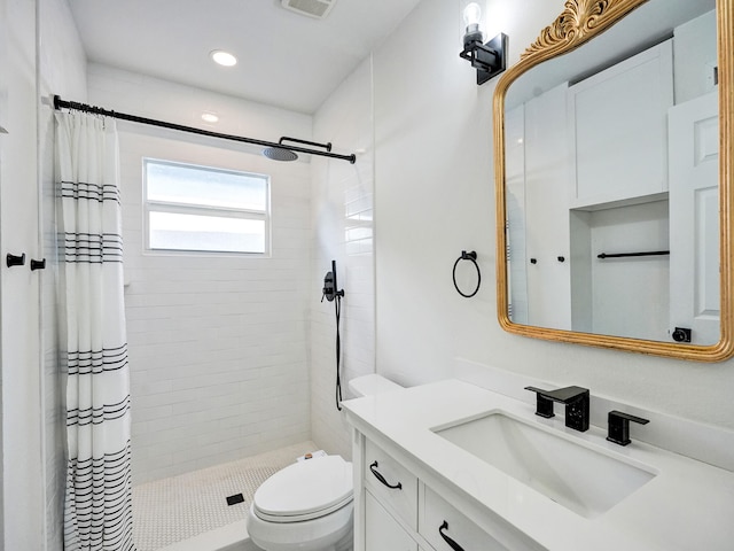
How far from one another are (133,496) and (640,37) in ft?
10.6

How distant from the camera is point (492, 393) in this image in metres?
1.27

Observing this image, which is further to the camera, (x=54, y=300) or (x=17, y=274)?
(x=54, y=300)

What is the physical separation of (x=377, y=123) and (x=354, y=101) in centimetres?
38

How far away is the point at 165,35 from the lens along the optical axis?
6.32 ft

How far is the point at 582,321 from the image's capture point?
1030 millimetres

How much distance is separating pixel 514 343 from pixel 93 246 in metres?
1.81

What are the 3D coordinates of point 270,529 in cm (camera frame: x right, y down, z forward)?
(-39, 103, 139)

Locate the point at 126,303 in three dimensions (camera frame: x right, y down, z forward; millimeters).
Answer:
(-1579, 185, 2256)

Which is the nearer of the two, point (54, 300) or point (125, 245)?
point (54, 300)

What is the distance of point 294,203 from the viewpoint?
2.85 metres

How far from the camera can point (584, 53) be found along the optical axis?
1.03 meters

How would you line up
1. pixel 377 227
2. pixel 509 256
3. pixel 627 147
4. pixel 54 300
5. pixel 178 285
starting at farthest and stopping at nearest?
pixel 178 285 → pixel 377 227 → pixel 54 300 → pixel 509 256 → pixel 627 147

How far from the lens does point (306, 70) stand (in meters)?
2.27

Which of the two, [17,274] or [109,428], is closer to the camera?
[17,274]

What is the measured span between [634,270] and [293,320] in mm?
2355

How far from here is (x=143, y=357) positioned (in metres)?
2.30

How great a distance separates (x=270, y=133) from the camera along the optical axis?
8.99 feet

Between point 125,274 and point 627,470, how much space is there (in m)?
2.66

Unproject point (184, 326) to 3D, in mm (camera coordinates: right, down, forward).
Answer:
(-1289, 360, 2420)

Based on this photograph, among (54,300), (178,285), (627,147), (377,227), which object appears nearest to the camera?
(627,147)

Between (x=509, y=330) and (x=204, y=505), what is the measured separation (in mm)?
2107

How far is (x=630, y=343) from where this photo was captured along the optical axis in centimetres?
91
